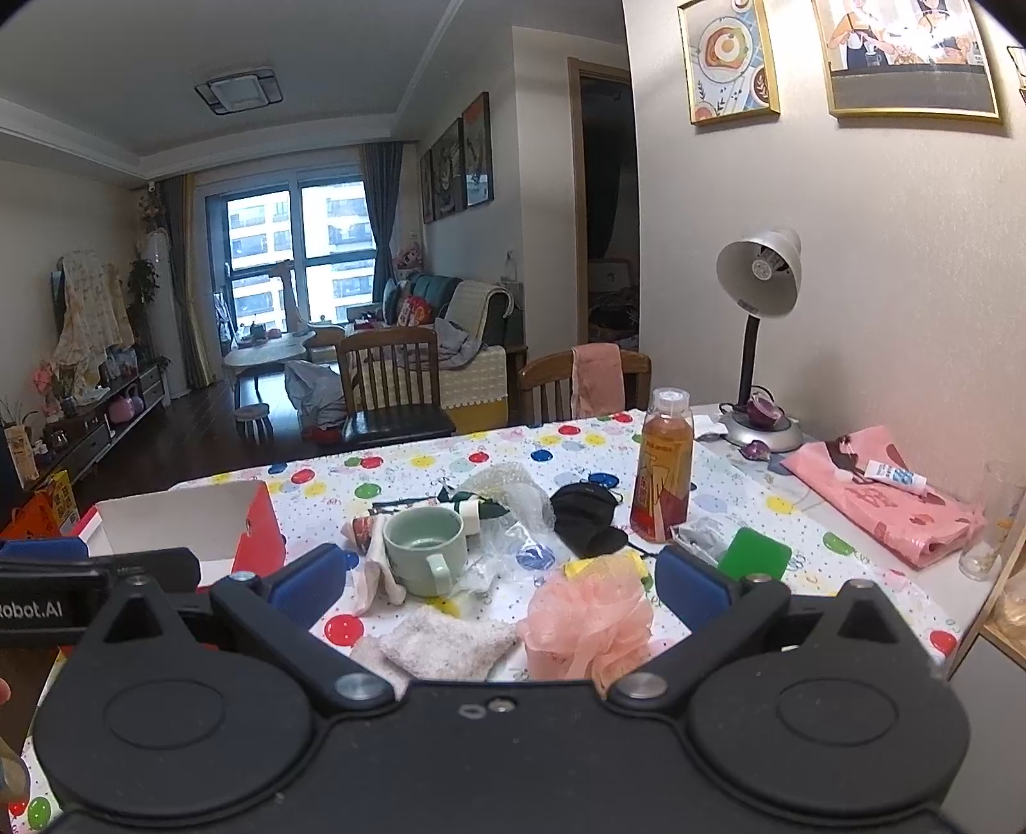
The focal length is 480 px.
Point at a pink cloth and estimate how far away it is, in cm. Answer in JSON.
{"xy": [596, 383], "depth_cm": 138.2}
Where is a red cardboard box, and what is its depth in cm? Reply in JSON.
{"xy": [226, 522], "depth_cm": 52.6}
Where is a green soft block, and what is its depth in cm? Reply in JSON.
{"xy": [753, 551], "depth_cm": 43.5}
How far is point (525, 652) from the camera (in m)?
0.411
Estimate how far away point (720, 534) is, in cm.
49.4
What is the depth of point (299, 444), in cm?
279.1
